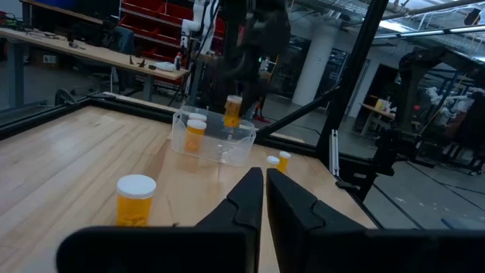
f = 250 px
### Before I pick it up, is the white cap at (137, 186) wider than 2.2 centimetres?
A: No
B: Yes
B: Yes

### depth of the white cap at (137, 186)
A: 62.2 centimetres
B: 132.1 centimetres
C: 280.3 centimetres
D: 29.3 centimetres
D: 29.3 centimetres

